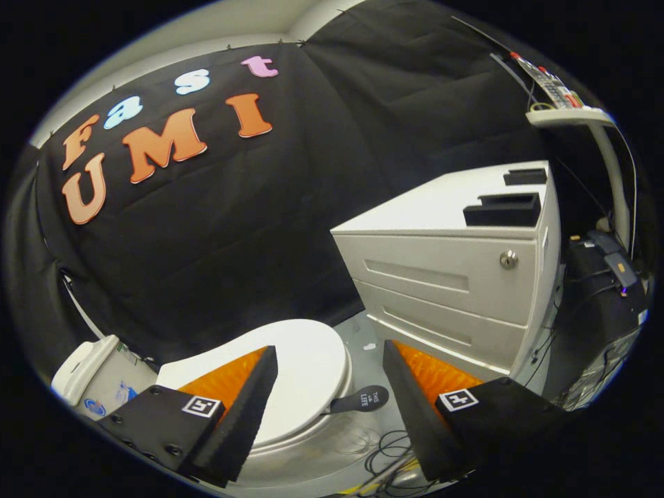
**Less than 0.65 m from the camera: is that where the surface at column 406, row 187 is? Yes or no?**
no

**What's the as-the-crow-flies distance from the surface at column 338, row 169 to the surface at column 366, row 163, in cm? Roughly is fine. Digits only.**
16

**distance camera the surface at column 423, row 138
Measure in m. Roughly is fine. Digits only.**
0.89

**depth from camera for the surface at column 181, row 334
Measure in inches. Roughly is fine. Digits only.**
37

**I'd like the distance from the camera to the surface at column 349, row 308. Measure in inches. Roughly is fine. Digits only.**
52

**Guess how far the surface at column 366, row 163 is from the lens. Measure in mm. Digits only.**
1158

